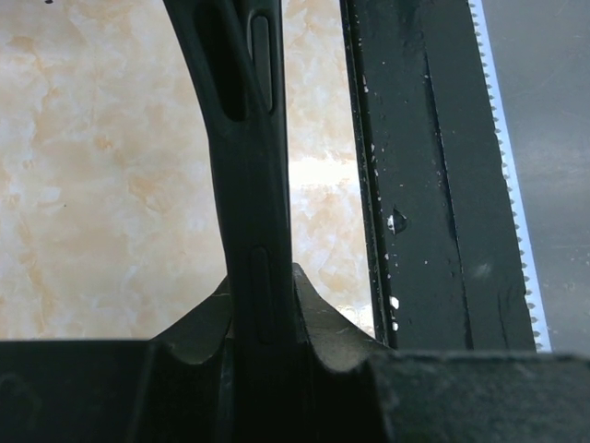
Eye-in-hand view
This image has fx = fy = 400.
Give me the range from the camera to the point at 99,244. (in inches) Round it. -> Roughly 11 inches.
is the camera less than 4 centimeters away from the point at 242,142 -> No
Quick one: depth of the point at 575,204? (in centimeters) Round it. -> The camera is 36 centimeters from the point at 575,204.
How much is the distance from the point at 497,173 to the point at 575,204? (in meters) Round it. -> Close to 0.08 meters.
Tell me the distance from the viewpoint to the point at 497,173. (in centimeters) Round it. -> The camera is 36 centimeters from the point at 497,173.
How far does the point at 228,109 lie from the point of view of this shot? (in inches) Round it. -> Roughly 3 inches.
